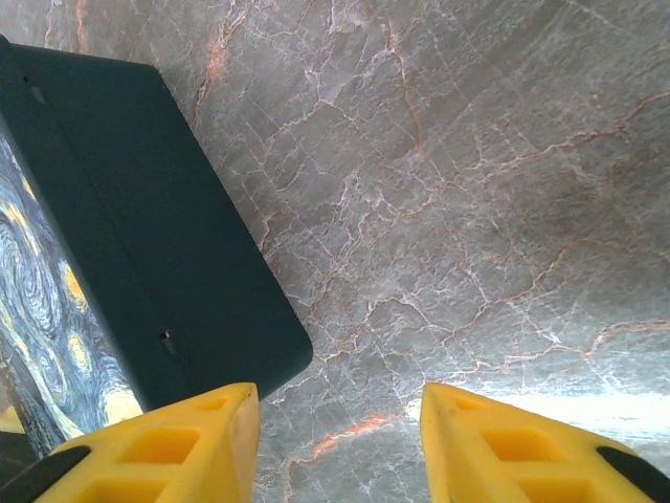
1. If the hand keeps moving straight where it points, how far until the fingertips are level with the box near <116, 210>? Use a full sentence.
The approach depth from the fingertips to the box near <116, 210> is about 2.6 inches.
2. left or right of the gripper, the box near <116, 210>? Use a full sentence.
Compared with the jaws, the box near <116, 210> is off to the left.
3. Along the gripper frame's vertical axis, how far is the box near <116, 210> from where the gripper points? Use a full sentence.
In the tool frame, the vertical correction needed to align with the box near <116, 210> is 0.9 inches up.
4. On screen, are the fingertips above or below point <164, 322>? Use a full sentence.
In the frame, the fingertips are below point <164, 322>.
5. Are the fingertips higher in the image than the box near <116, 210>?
No.
